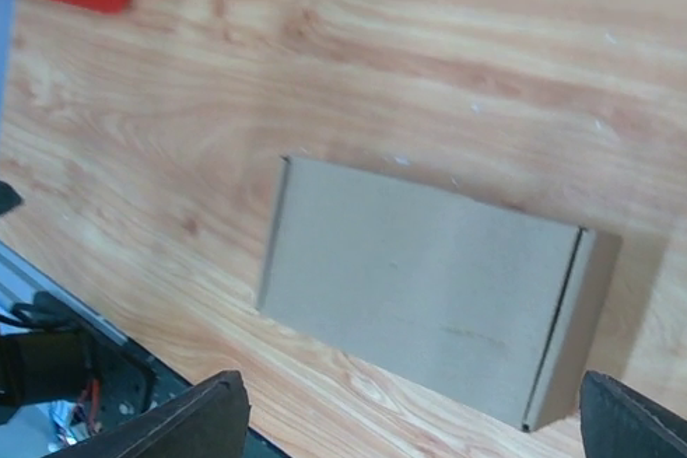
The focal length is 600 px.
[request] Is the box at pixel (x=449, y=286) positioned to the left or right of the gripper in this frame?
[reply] Right.
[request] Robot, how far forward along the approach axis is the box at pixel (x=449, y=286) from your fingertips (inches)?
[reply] 4.2 in.
